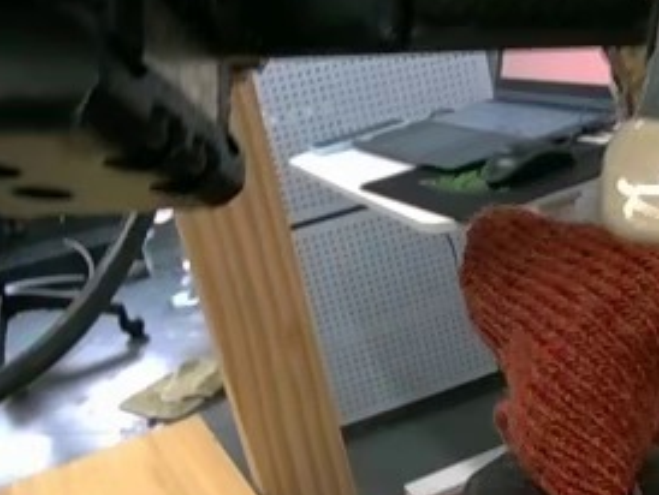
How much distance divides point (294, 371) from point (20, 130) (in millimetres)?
379

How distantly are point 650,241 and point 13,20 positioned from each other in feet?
0.18

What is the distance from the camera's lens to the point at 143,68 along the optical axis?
83 millimetres

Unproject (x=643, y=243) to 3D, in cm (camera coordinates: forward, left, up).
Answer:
(8.2, -2.8, 0.1)

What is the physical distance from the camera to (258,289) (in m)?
0.43

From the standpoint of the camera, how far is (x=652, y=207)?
0.08 metres

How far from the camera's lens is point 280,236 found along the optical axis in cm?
44.1

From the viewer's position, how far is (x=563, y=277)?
0.08m

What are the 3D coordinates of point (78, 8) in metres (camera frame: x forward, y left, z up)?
(0.078, 0.019, 0.018)

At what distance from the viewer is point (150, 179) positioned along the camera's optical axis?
9.3cm

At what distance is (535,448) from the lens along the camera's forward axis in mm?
75

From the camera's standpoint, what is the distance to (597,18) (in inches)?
3.69

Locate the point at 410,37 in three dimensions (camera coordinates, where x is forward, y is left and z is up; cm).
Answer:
(10.9, -0.9, 2.4)

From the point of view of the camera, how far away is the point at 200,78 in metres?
0.10
